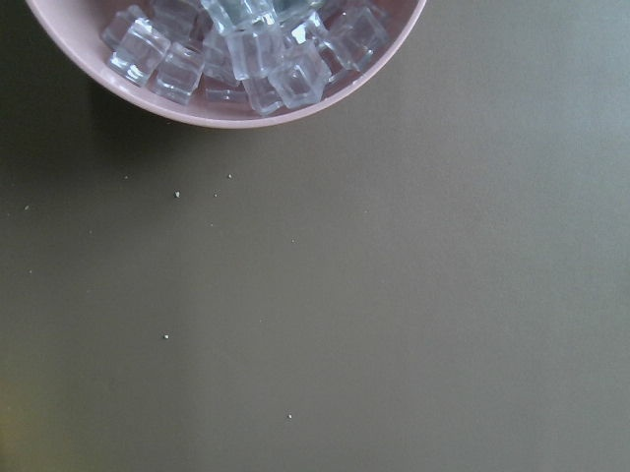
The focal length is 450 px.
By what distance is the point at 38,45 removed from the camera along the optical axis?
291 millimetres

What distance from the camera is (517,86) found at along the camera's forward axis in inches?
12.61

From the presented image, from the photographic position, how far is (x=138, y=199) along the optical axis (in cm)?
30.8

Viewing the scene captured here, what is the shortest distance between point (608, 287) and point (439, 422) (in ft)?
0.540

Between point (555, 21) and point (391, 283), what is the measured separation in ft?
0.713

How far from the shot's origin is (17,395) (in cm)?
31.8

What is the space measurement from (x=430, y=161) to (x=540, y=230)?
0.322ft

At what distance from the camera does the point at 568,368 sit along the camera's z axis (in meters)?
0.350

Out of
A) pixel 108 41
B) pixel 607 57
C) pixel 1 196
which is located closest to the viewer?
pixel 108 41

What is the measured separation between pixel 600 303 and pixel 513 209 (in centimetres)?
10.3

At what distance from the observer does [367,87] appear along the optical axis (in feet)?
1.023

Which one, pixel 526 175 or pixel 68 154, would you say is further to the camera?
pixel 526 175

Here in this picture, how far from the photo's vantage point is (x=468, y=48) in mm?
314

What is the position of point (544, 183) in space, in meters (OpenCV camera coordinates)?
(0.166, -0.037, 0.331)

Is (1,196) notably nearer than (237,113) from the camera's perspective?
No

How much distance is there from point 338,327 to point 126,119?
204 mm

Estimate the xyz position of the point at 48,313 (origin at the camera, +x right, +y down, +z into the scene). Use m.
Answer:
(-0.184, 0.054, 0.312)

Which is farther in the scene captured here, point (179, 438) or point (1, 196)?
point (179, 438)

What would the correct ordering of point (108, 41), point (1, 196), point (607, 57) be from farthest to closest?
point (607, 57)
point (1, 196)
point (108, 41)

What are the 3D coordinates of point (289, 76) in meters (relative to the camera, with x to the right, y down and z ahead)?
(-0.013, -0.078, 0.224)

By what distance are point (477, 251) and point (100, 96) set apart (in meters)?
0.281

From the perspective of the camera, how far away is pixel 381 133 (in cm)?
31.6

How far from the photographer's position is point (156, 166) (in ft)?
1.006
